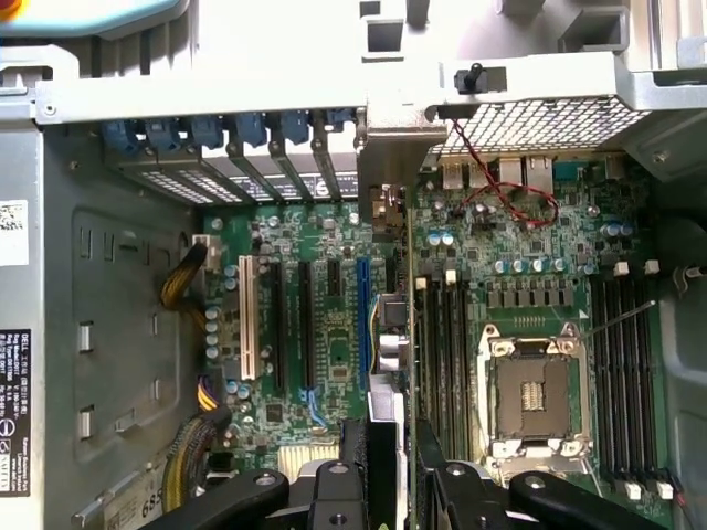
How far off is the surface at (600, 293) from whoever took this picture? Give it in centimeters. ~30.3 centimeters
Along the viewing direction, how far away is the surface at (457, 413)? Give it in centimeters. ~30.3 centimeters
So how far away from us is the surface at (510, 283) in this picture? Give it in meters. ~0.308 meters
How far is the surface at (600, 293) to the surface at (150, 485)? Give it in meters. ~0.315 meters
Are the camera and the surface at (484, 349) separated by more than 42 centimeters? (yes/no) no
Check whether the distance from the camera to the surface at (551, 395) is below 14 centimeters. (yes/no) no
